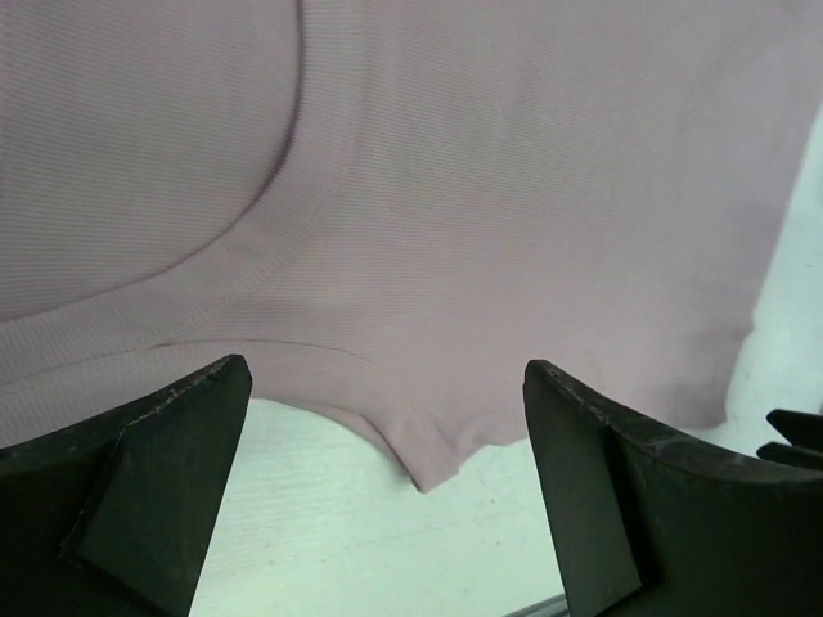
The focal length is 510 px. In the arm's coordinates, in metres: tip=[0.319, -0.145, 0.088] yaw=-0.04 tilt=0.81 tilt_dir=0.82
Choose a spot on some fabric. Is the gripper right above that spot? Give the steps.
Fabric: at (427, 205)
Going straight down, the gripper lands at: (289, 309)
Error right in the picture ≈ 0.067 m
Error up in the picture ≈ 0.040 m
Picture right, in the arm's axes = (cos(yaw), sin(yaw)) = (cos(-0.04), sin(-0.04)) = (0.999, -0.040)
Picture up, in the arm's axes = (-sin(yaw), cos(yaw)) = (0.040, 0.999)
Move = error right · picture right + error up · picture up = 0.067 · (0.999, -0.040) + 0.040 · (0.040, 0.999) = (0.069, 0.037) m
Target = tip + move = (0.319, -0.145) + (0.069, 0.037) = (0.388, -0.108) m
Distance to move = √(0.069² + 0.037²) = 0.078 m
Lined up (within 0.02 m)? 0.078 ≥ 0.02, so no
